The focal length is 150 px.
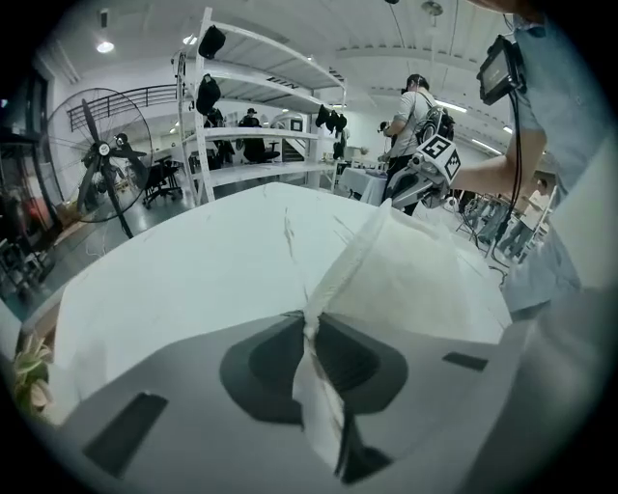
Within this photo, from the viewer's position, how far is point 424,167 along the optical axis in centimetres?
24.8

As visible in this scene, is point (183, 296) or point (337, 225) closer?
point (183, 296)

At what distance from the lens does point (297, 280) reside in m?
0.170

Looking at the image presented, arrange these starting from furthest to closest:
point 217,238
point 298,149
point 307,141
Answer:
point 298,149
point 307,141
point 217,238

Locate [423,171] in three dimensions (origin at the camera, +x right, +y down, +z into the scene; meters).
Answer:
(0.255, -0.161, 0.255)

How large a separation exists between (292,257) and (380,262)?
0.118 m

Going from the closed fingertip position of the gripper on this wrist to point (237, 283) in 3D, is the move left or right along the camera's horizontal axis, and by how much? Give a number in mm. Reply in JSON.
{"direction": "left", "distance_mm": 92}

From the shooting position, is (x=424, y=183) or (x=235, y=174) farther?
(x=235, y=174)

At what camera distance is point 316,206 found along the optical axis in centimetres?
35.8

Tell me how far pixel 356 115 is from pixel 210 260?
252.90 inches

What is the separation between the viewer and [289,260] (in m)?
0.196

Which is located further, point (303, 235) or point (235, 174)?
point (235, 174)

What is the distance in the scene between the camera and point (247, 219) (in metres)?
0.284

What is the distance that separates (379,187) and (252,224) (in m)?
1.472

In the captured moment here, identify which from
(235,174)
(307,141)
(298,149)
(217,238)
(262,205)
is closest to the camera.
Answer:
(217,238)

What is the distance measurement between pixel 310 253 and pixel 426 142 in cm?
36.0

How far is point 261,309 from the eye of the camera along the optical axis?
0.135m

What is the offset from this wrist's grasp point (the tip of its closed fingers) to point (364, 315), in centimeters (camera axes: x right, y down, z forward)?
(4.6, 1.5, 1.6)

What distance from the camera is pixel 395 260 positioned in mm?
173

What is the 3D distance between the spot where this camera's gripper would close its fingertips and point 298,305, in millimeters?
38

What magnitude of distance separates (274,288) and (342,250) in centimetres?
11.8

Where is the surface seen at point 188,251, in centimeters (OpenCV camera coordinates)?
(-18.9, 1.3, 19.3)

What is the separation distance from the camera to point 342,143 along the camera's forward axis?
2.034 m

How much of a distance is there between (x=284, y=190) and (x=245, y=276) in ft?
1.176

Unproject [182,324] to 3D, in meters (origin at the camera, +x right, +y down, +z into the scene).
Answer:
(-0.126, 0.081, 0.107)

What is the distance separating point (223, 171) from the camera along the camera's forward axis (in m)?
1.237

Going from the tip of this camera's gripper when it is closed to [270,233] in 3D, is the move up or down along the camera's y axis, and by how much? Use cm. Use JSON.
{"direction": "up", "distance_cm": 7.0}
